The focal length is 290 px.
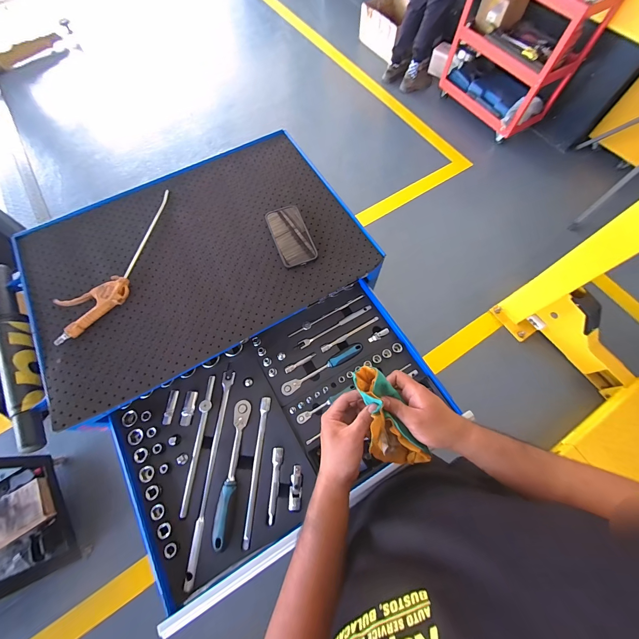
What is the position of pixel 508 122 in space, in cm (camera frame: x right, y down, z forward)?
(125.3, -130.8, 193.4)

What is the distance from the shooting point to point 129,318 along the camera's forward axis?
0.575 meters

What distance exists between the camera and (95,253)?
637 mm

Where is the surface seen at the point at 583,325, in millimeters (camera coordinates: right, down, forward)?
(1283, 29, 1415)

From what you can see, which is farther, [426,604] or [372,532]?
[372,532]

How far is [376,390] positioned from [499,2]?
2.632 m

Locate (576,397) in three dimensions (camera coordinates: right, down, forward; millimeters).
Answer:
(1404, 426, 1594)

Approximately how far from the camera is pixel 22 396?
556 millimetres

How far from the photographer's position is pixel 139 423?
56.6 centimetres

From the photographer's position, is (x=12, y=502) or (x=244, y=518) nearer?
(x=244, y=518)

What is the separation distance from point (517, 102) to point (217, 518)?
267.5cm

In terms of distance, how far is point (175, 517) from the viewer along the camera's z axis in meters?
0.512

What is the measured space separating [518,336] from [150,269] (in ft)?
5.750

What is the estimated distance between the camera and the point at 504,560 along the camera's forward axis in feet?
0.783

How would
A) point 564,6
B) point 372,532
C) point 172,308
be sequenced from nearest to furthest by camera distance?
point 372,532 < point 172,308 < point 564,6

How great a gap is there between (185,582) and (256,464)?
0.203 meters

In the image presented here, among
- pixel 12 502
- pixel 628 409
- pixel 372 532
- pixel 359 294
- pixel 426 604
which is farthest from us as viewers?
pixel 628 409

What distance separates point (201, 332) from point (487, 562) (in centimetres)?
51.6

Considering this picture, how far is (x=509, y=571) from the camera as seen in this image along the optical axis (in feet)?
0.745

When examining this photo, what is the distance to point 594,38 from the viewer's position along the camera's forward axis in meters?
1.628

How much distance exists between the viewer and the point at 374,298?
0.662 meters

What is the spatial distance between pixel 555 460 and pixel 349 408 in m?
0.274

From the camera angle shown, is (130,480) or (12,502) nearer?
(130,480)
